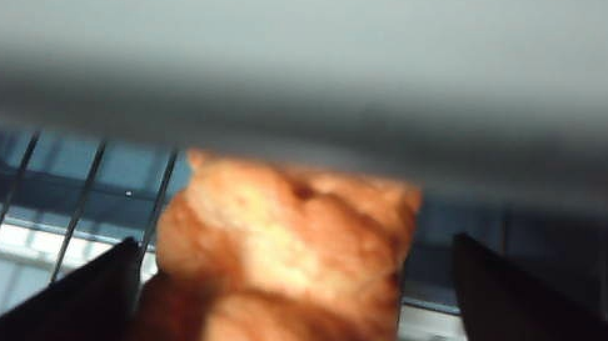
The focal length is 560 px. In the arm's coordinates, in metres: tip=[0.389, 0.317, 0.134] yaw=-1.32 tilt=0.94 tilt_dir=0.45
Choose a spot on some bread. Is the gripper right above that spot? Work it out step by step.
Bread: at (264, 321)
Spot straight below the gripper: (299, 254)
Error right in the image ≈ 0.002 m
Error up in the image ≈ -0.020 m
Image right, in the arm's axes = (cos(yaw), sin(yaw)) = (cos(-1.32), sin(-1.32)) = (0.248, -0.969)
Image up, in the arm's axes = (-sin(yaw), cos(yaw)) = (0.969, 0.248)
Move = error right * image right + error up * image up = 0.002 * (0.248, -0.969) + (-0.020) * (0.969, 0.248) = (-0.019, -0.007) m
Target = tip + move = (0.389, 0.317) + (-0.019, -0.007) = (0.370, 0.310) m
Length of the move = sqrt((-0.019)^2 + (-0.007)^2) = 0.02025 m
Lined up (within 0.02 m)? 0.02025 >= 0.02, so no
